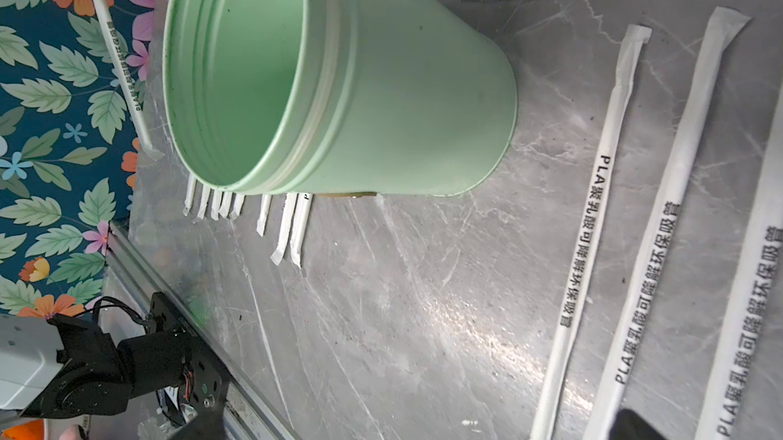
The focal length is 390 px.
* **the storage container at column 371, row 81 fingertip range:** 10.4 centimetres.
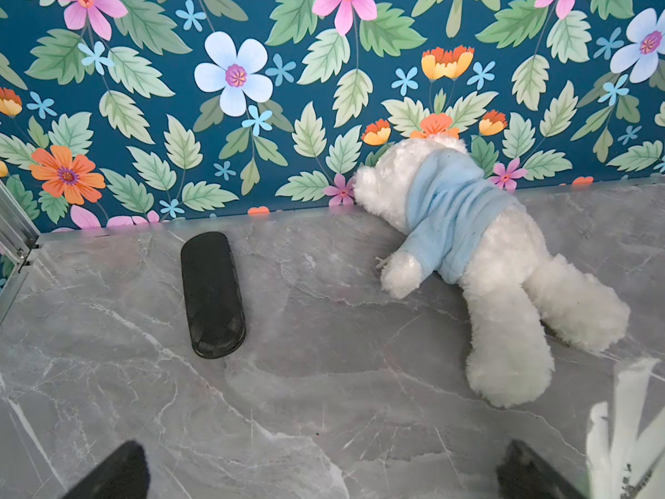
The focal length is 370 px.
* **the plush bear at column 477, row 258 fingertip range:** 31.6 centimetres.
